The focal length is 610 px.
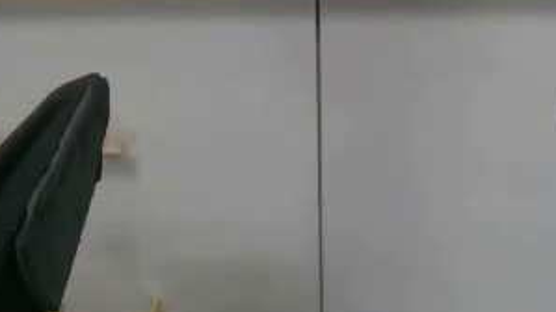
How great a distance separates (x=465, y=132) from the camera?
0.440 m

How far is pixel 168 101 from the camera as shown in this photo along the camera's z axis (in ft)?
1.469

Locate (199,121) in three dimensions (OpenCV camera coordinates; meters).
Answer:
(-0.059, -0.026, 0.458)

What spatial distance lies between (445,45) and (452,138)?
87 millimetres

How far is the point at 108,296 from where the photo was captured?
0.641m

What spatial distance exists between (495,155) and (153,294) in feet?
1.214

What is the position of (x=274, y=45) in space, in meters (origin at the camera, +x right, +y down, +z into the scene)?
(-0.002, -0.074, 0.400)

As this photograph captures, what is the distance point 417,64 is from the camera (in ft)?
1.300

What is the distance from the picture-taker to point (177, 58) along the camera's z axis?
16.44 inches

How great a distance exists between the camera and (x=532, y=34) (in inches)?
14.67

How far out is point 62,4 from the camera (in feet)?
1.268

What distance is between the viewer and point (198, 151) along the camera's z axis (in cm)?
48.0

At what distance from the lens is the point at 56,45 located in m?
0.414

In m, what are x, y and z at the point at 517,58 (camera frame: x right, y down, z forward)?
(0.157, -0.064, 0.388)

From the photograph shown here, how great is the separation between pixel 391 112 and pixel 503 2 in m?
0.111
